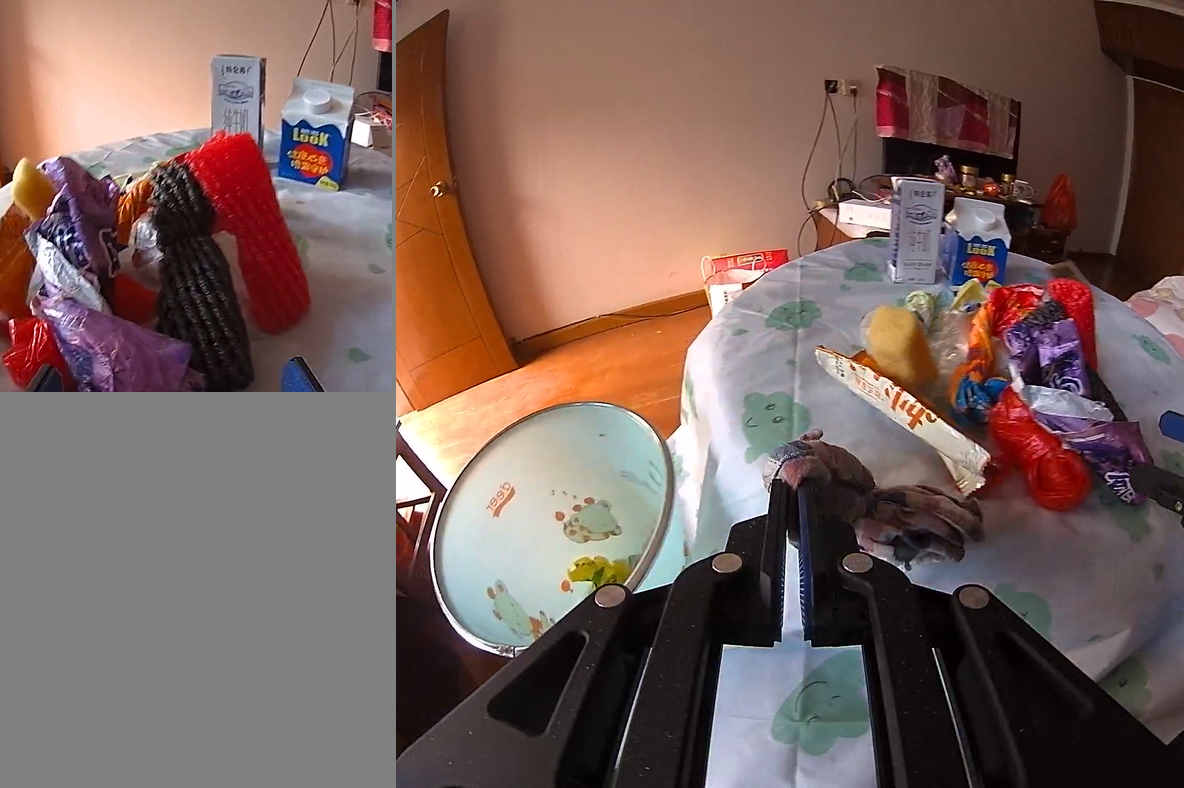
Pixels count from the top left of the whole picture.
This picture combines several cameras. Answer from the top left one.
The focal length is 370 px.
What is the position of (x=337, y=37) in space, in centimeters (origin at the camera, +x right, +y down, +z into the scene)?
(65.3, -76.3, 151.9)

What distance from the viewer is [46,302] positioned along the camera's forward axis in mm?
137

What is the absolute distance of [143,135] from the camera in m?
1.807

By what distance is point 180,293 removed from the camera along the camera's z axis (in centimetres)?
15.6

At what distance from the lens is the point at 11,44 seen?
160.0cm

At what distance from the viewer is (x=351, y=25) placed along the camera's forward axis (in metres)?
1.485

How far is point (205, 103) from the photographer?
1.729 meters

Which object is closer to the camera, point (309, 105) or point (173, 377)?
point (173, 377)

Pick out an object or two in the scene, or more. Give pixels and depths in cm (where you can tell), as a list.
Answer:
- dark woven-mesh sleeve (203, 292)
- red foam-net sleeve (257, 232)
- crumpled purple plastic wrapper (126, 376): 10.8 cm

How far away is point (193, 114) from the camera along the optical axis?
1.756 meters

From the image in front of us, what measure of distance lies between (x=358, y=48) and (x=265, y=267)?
5.598ft

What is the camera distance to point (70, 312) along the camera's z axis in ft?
0.420

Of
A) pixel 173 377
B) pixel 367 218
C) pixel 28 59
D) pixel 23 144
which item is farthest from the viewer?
pixel 23 144

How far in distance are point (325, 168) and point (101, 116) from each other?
1560mm

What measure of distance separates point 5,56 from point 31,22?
8.96 inches

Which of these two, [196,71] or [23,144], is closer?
[196,71]

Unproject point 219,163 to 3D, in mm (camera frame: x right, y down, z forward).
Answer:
(11, -16, 178)

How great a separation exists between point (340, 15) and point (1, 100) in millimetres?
1717
